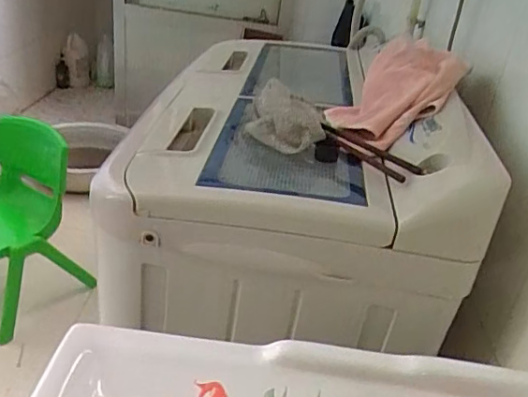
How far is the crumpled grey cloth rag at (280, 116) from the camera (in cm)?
67.8
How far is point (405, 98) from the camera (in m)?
0.713
